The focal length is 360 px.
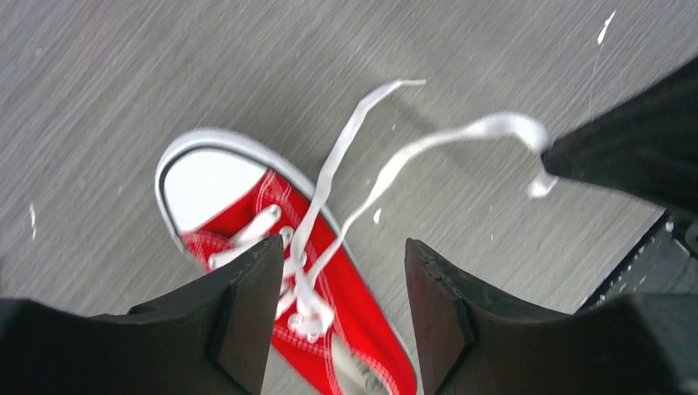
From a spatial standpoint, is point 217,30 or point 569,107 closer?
point 217,30

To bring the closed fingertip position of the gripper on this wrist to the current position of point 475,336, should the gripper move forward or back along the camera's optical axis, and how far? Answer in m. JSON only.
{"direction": "back", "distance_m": 0.083}

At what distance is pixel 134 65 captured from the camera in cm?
23.8

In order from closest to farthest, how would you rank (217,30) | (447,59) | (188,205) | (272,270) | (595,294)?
(272,270) → (188,205) → (217,30) → (447,59) → (595,294)

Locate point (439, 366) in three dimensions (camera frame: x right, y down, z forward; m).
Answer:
(0.023, 0.043, 0.091)

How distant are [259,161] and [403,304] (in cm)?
16.1

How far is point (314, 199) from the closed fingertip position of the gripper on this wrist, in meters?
0.090

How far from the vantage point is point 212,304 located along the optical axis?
0.077 m

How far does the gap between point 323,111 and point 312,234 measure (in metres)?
0.092

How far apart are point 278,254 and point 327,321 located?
0.097 metres

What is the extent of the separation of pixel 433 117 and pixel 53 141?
0.267 m

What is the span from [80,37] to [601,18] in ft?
1.244

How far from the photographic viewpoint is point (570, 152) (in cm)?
13.6

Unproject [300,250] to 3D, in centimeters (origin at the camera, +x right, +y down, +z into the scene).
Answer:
(-3.0, 3.2, 22.1)

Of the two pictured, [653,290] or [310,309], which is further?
[653,290]

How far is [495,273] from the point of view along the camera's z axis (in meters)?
0.293

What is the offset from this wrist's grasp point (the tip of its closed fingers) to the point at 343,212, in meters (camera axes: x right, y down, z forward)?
(-0.001, -0.007, 0.121)

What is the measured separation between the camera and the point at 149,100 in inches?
9.54

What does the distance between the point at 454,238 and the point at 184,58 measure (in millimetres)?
239

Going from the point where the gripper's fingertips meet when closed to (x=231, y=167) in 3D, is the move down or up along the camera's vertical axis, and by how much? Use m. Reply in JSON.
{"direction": "up", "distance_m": 0.037}

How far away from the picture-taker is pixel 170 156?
207 millimetres

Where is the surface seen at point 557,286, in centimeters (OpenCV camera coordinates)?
(17.9, 7.6, 30.2)

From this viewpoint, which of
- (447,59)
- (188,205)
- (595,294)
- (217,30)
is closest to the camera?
(188,205)

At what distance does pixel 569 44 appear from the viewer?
275 millimetres

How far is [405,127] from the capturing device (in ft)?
0.877

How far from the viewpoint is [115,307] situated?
0.257 metres

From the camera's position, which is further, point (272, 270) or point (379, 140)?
point (379, 140)
